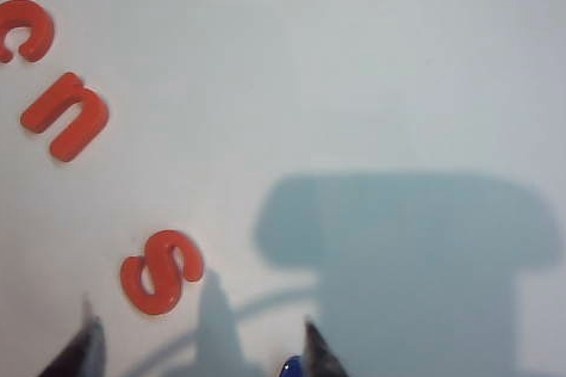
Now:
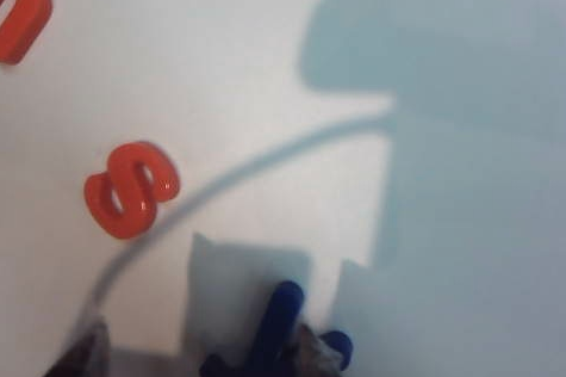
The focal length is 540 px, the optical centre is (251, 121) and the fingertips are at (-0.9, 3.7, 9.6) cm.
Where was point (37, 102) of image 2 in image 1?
[84, 194]
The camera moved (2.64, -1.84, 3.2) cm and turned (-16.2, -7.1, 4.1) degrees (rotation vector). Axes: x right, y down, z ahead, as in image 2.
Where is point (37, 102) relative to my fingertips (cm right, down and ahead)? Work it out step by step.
Same point in image 1: (84, 194)
Lens distortion: small
With the camera's turn undone = (84, 194) rotated by (16.2, 7.1, -4.1) degrees = (155, 49)
Disparity in x = 155 − 37 = 118 px
Pixels from centre = 155 − 251 = -96 px
Depth = (focal length × move right − pixels from centre × move ahead) / disparity = (540 × 2.64 − (-96) × 3.2) / 118 = (1425.6 − (-307.2)) / 118 = 1732.8 / 118 = 14.7 cm
Right of the camera = (x − centre x) × depth / focal length = (37 − 251) × 14.7 / 540 = -5.8 cm
Down from the camera = (y − centre y) × depth / focal length = (102 − 121) × 14.7 / 540 = -0.5 cm
Offset = (right, down, depth) − fingertips = (-5.8, -0.5, 14.7) − (-0.9, 3.7, 9.6) = (-4.9, -4.2, 5.1) cm
Between the fingers? no
